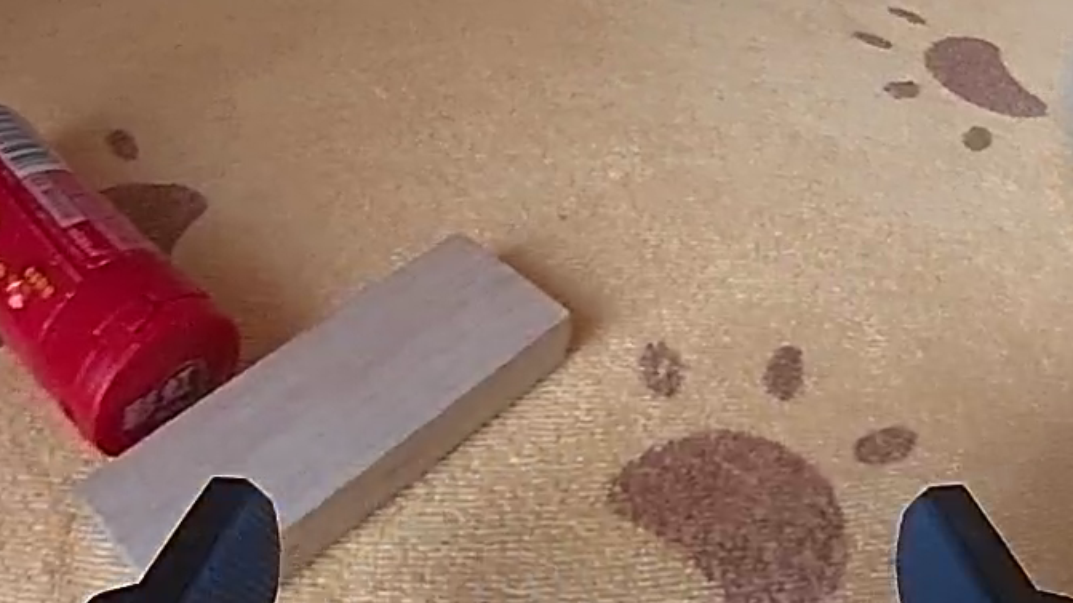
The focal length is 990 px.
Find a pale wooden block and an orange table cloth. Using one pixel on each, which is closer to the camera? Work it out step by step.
Pale wooden block: at (343, 410), depth ≈ 16.0 cm
Orange table cloth: at (582, 42), depth ≈ 27.1 cm
Compare the depths: 16.0 < 27.1
Closer: pale wooden block
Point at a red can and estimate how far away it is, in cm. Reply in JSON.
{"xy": [66, 269], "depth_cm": 15.6}
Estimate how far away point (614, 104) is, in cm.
25.2
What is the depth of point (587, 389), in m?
0.19
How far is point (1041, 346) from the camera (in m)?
0.21
